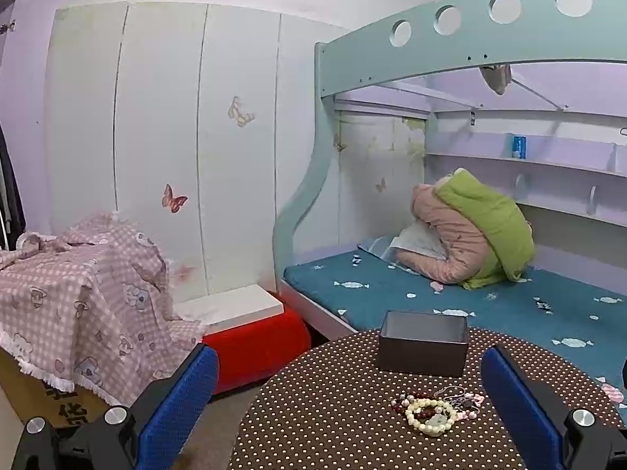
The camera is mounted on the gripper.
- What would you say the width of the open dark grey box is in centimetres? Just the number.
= 14.2
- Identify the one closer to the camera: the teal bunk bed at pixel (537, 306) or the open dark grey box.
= open dark grey box
